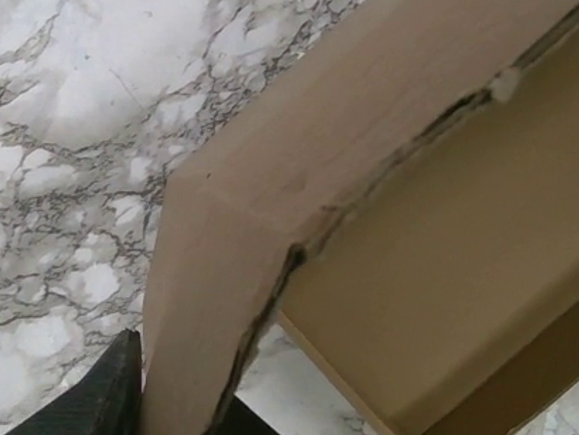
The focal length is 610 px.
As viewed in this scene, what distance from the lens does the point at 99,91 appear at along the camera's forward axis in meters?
0.349

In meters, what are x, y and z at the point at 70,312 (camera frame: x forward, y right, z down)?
(0.332, -0.125, 0.054)

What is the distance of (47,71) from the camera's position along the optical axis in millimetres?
349

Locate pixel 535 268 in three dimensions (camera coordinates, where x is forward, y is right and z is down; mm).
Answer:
(344, 126, 28)

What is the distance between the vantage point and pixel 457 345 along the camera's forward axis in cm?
34.0

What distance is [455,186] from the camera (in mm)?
345

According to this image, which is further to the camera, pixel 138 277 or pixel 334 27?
pixel 334 27

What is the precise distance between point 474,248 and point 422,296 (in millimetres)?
37

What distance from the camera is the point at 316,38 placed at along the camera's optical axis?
1.179ft

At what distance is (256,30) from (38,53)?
0.420ft

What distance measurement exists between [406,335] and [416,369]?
0.73 inches

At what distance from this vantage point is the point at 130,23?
0.355m

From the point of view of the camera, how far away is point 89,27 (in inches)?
13.90

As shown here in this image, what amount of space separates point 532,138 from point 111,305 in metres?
0.243

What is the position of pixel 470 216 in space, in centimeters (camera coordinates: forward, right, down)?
(34.5, 9.3, 0.0)

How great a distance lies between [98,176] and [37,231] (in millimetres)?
48

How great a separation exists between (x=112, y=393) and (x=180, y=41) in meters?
0.291

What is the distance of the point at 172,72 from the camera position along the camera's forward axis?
352 millimetres

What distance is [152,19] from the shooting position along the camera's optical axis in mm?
356
